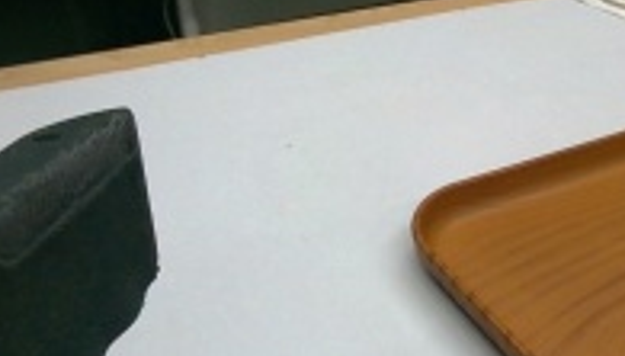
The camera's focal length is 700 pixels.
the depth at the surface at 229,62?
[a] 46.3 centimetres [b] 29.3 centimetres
a
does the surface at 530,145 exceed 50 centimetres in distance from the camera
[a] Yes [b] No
b
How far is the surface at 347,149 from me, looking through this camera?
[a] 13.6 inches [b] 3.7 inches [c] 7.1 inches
a
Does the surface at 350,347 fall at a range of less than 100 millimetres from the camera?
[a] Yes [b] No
b
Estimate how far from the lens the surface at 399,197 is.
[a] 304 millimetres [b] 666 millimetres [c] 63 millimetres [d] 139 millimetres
a
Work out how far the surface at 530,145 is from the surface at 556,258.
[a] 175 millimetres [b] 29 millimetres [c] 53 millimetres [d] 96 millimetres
d
